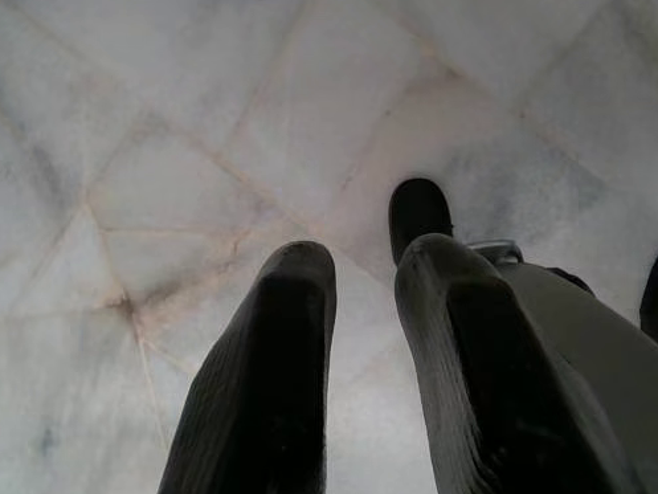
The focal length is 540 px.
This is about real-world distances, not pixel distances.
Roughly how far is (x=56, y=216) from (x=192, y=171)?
0.633 ft

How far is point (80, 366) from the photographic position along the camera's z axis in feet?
2.33

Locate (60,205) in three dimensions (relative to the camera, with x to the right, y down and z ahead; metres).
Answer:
(-0.348, -0.054, 0.689)

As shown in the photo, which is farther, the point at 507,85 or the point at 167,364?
the point at 167,364

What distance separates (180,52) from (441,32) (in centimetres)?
31.8

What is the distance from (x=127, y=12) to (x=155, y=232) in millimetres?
276

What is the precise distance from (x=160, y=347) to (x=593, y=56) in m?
0.64

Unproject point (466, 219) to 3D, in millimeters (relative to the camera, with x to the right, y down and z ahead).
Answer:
(166, -34, 646)

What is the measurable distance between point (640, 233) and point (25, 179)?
2.520 feet

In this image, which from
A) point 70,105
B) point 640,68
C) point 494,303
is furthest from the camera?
point 70,105

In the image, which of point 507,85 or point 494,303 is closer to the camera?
point 494,303

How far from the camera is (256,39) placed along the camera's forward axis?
639mm

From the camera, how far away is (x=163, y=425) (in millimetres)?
708

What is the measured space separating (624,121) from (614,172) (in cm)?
6.1

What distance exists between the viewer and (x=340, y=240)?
2.171 feet

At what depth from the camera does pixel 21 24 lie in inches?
26.23

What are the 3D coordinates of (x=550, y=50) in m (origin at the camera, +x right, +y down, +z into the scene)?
(0.258, -0.230, 0.614)

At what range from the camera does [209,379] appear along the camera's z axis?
6.9 centimetres

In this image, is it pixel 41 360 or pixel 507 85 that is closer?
pixel 507 85

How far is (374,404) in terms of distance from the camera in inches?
26.75

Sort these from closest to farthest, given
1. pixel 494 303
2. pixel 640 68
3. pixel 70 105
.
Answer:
pixel 494 303, pixel 640 68, pixel 70 105

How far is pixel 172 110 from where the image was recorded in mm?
659

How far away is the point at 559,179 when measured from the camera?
2.070 feet
